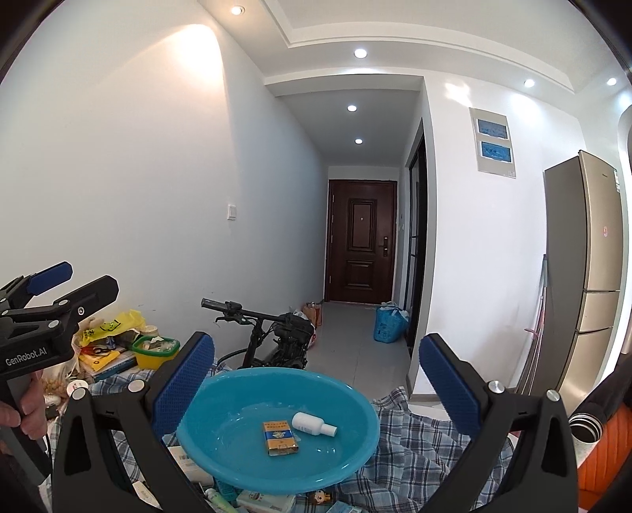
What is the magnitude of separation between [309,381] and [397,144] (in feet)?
10.48

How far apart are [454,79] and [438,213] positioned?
1116 millimetres

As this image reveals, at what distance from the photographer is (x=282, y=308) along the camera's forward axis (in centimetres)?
242.8

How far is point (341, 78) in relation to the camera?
1.48 m

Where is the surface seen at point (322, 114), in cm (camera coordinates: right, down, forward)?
(8.7, -157.4, 221.1)

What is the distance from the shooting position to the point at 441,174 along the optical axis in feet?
4.37

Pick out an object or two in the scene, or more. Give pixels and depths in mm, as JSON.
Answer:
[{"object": "blue basin", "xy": [356, 454], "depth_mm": 260}, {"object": "cigarette pack", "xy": [279, 433], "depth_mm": 380}]

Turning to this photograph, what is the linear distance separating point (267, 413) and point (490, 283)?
1.54 m

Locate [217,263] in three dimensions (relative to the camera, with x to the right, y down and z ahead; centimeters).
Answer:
(-56.6, 0.0, 134.8)

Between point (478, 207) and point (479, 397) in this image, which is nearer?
point (479, 397)

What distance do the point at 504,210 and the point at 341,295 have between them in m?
3.33

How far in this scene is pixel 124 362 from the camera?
0.50 meters

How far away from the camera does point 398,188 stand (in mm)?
3858

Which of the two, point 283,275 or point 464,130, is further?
point 283,275

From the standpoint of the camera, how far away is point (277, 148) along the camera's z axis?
1.98 metres

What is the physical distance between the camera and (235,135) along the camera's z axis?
1.34 metres

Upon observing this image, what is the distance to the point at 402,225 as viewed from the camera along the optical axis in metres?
3.42
